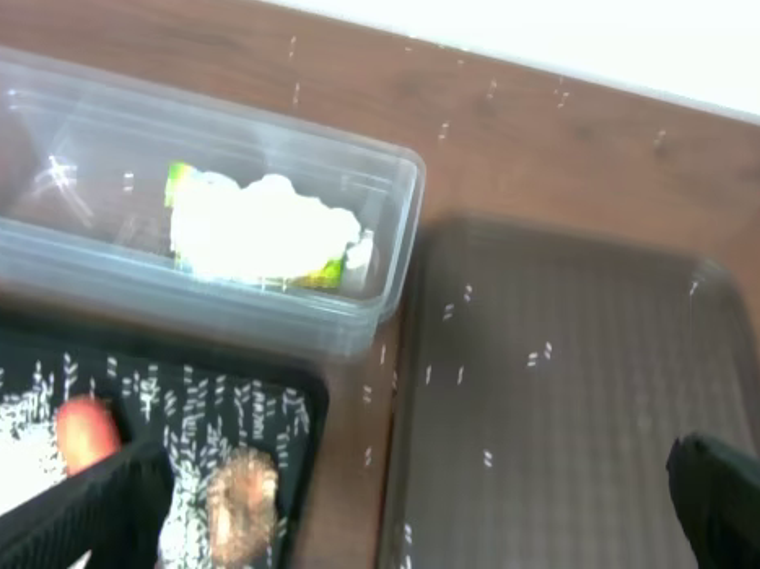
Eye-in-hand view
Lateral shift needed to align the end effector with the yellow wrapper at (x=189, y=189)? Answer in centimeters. 16.7 centimeters left, more or less.
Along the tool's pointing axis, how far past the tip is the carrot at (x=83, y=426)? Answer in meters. I'd say 0.167 meters.
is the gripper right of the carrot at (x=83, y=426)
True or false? true
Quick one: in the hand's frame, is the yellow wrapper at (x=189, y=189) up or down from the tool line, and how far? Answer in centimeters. The gripper should go 3.8 centimeters down.
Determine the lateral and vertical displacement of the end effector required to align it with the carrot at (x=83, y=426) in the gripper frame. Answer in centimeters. Move the gripper 19.9 centimeters left and 14.3 centimeters down.
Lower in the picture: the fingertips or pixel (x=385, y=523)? Pixel (x=385, y=523) is lower in the picture.
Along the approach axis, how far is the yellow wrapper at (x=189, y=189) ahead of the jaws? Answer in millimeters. 296 millimeters or so.
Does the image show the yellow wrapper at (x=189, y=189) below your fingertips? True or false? False.
